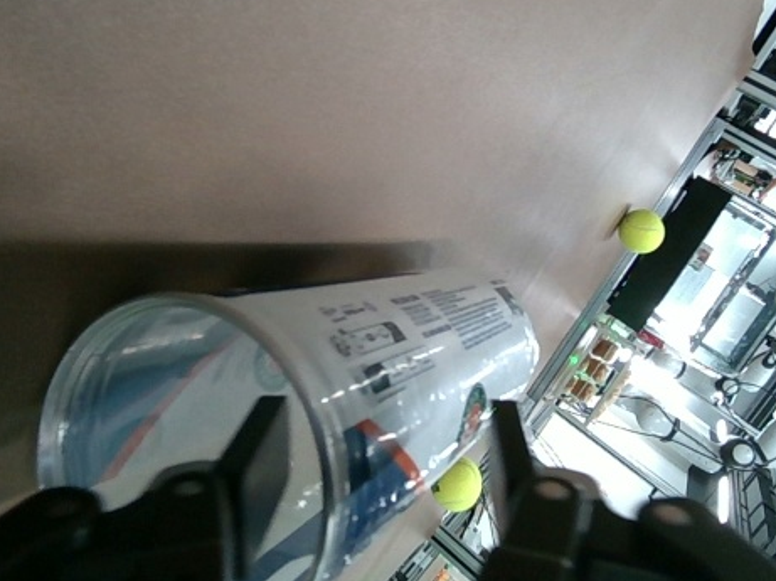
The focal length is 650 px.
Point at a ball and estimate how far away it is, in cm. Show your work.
Location: (643, 228)
Edges: (641, 209), (641, 253)
Size in pixels = 253 − 209 = 44 px
Real size ≈ 6.7 cm
Distance = focal length × real size / size in pixels = 650 × 6.7 / 44 = 99.0 cm
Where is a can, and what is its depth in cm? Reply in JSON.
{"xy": [388, 367], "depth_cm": 16.0}
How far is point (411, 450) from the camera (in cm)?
16.0
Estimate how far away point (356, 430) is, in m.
0.139
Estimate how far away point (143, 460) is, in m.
0.171
